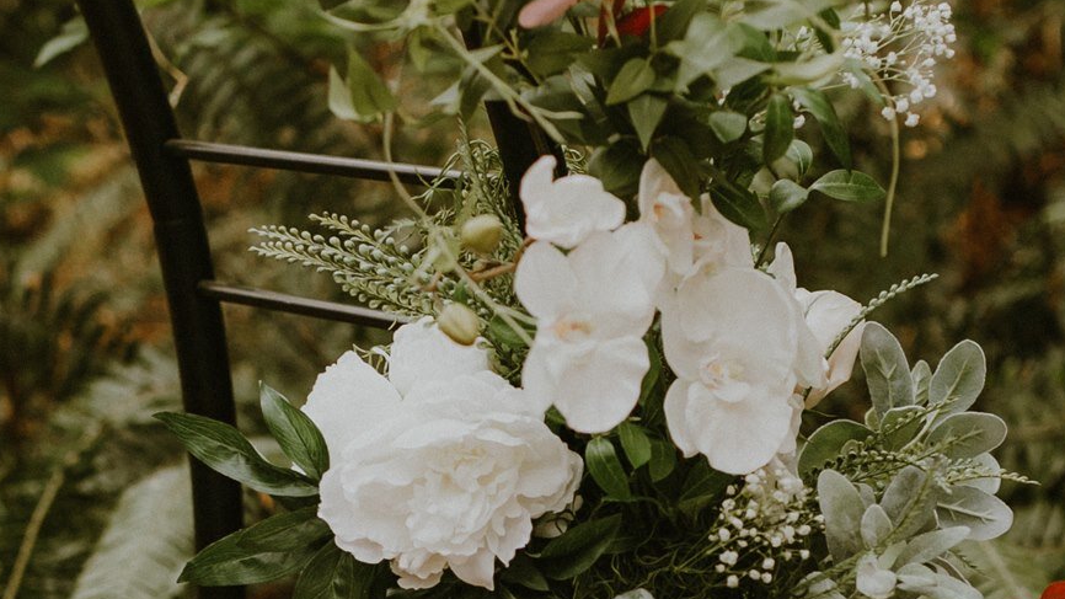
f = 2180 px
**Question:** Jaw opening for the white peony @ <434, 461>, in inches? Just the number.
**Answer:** 4.7

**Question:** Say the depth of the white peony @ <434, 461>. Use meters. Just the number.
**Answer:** 0.976

